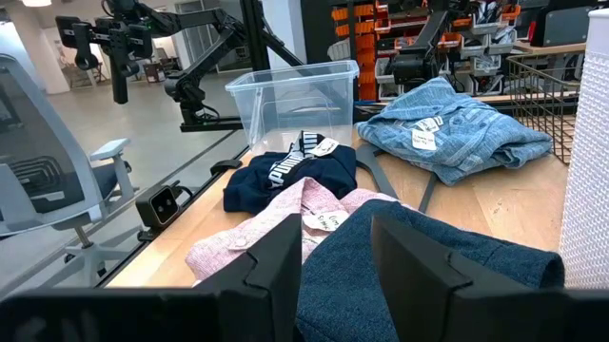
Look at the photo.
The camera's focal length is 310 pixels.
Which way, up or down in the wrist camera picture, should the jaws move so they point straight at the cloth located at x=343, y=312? Down.
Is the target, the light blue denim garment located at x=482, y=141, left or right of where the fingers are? Right.
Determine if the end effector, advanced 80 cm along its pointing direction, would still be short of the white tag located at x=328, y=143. Nope.
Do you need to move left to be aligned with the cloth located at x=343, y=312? Nope.
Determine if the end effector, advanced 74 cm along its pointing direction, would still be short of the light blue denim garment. Nope.
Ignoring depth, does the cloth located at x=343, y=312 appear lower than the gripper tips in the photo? Yep.
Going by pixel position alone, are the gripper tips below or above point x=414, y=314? Above.
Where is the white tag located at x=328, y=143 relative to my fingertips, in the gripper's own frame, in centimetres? Right: 2.9 cm, down: 8.7 cm, forward: 42.6 cm.
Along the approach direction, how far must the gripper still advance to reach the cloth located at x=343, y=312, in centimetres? 4.6 cm.
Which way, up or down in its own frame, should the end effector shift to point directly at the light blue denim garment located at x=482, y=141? Down.
